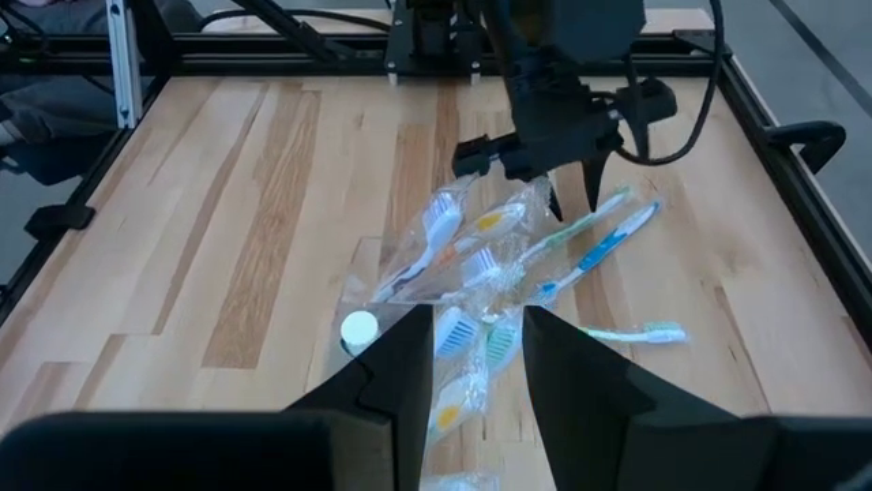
1. What is the distance that the fingertips are from the toothbrush at <443, 217>? A rough figure will do.
0.11 m, roughly.
